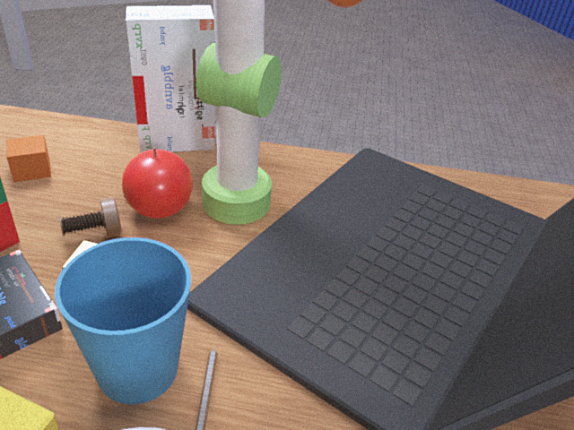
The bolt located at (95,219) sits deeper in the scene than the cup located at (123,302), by 3.8 inches.
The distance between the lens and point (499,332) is 16.7 inches.
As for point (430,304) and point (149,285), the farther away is point (430,304).
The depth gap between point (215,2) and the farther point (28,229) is 3.8 inches.
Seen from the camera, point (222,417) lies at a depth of 15.8 inches.
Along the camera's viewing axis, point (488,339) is 17.1 inches out.
